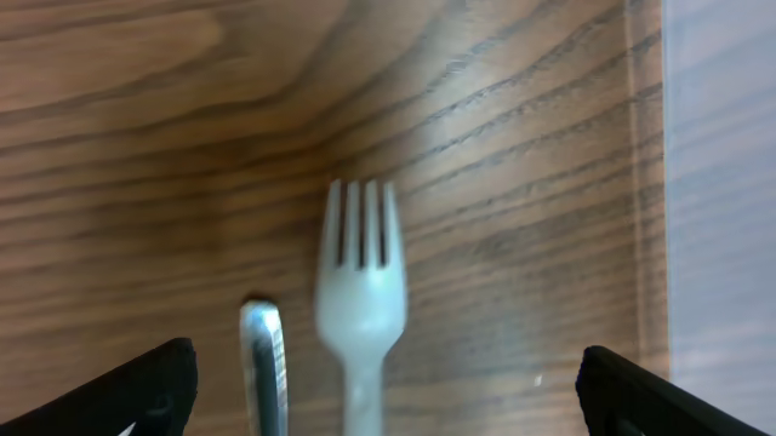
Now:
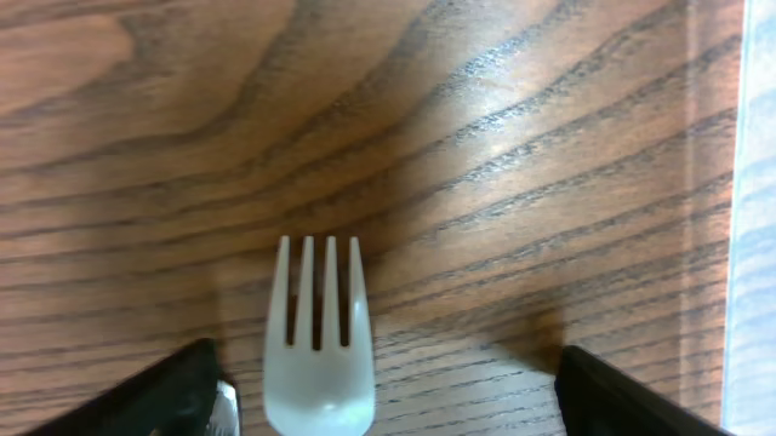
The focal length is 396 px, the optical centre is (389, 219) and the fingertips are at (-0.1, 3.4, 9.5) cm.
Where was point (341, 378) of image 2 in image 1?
[380, 294]
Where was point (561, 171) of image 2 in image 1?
[545, 128]
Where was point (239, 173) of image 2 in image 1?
[299, 132]
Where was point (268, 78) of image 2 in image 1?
[325, 57]
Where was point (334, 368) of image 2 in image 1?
[375, 286]
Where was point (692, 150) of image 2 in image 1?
[641, 112]
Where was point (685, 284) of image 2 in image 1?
[638, 217]
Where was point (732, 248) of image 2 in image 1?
[667, 190]
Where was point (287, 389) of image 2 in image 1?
[338, 303]
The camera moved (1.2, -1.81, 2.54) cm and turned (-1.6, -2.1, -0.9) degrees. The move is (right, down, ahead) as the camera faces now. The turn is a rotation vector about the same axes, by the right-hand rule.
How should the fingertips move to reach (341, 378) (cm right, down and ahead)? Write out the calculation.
Match in image 1: (380, 294)
Lens distortion: small
With the camera's turn undone = (380, 294) rotated by (1.6, 2.1, 0.9) degrees = (393, 283)
Disparity in y = 283 - 378 = -95 px
Pixels from centre = 283 - 219 = 64 px
Depth = (focal length * move down - pixels from centre * move ahead) / disparity = (396 * (-1.81) - 64 * 2.54) / (-95) = (-716.76 - 162.56) / (-95) = -879.32 / (-95) = 9.3 cm
Right of the camera = (x - centre x) * depth / focal length = (341 - 389) * 9.3 / 396 = -1.1 cm
Down from the camera = (y - centre y) * depth / focal length = (378 - 219) * 9.3 / 396 = 3.7 cm
Offset = (right, down, depth) - fingertips = (-1.1, 3.7, 9.3) - (-0.1, 3.4, 9.5) = (-1.0, 0.3, -0.2) cm
Would closing now pinch that exact spot? yes
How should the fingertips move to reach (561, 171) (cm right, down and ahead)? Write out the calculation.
Match in image 1: (545, 128)
Lens distortion: small
With the camera's turn undone = (545, 128) rotated by (1.6, 2.1, 0.9) degrees = (565, 117)
Disparity in y = 117 - 171 = -54 px
Pixels from centre = 117 - 219 = -102 px
Depth = (focal length * move down - pixels from centre * move ahead) / disparity = (396 * (-1.81) - (-102) * 2.54) / (-54) = (-716.76 - (-259.08)) / (-54) = -457.68 / (-54) = 8.5 cm
Right of the camera = (x - centre x) * depth / focal length = (561 - 389) * 8.5 / 396 = 3.7 cm
Down from the camera = (y - centre y) * depth / focal length = (171 - 219) * 8.5 / 396 = -1.0 cm
Offset = (right, down, depth) - fingertips = (3.7, -1.0, 8.5) - (-0.1, 3.4, 9.5) = (3.8, -4.4, -1.0) cm
Would closing now pinch that exact spot? no
